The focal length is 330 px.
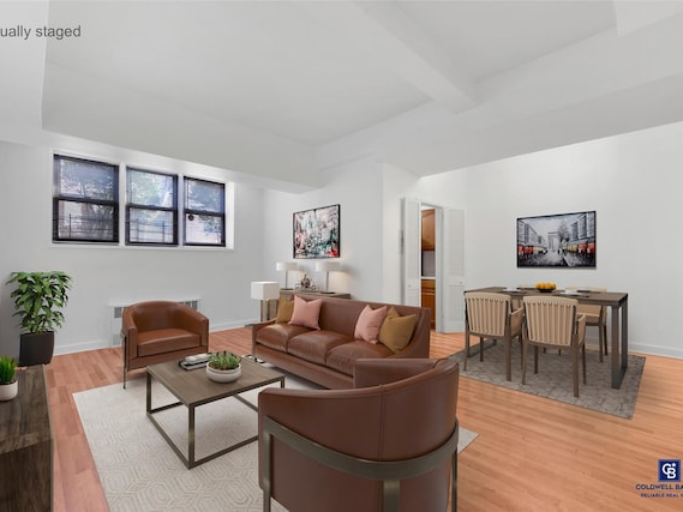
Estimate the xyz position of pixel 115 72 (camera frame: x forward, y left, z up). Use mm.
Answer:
(3392, 2333, 1898)

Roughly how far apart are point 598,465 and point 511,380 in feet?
4.79

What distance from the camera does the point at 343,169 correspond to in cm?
548

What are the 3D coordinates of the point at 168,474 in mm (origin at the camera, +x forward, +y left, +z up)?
(2066, 1087, -1373)

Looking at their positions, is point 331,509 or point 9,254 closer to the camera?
point 331,509

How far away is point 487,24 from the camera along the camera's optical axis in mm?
2758

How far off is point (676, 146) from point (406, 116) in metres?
3.57

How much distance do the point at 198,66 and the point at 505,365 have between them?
4593 mm

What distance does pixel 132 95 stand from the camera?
378 centimetres

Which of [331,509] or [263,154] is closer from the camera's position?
[331,509]

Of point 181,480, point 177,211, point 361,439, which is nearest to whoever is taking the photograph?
point 361,439

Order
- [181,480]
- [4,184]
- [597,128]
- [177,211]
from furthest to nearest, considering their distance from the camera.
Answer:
[177,211] > [4,184] > [597,128] > [181,480]

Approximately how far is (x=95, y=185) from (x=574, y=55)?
6336 millimetres

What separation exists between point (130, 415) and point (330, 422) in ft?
7.96

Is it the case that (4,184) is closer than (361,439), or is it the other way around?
(361,439)

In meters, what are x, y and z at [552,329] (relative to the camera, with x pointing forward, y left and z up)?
(3.41, -2.16, -0.75)

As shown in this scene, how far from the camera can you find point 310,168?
5.71 meters

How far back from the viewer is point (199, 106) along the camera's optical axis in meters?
4.16

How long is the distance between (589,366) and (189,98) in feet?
19.2

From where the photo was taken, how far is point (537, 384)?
11.5ft

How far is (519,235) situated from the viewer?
581 centimetres

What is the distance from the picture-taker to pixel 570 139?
3818mm

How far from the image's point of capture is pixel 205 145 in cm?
441
